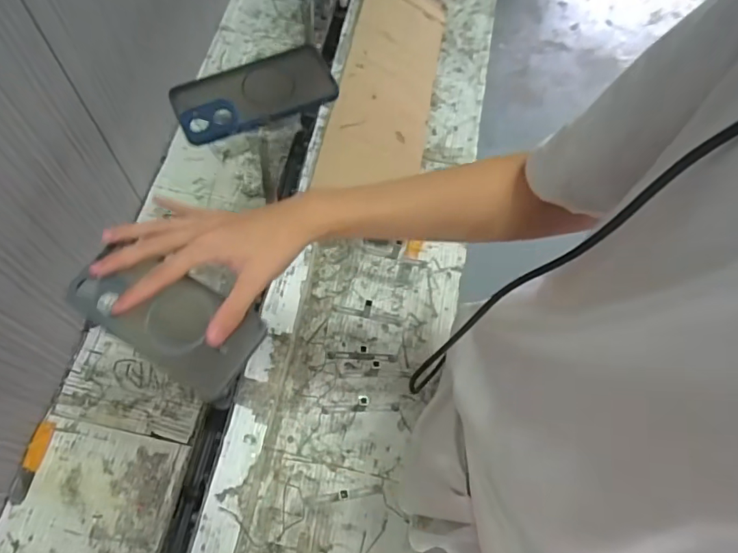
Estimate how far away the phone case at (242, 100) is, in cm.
50.6
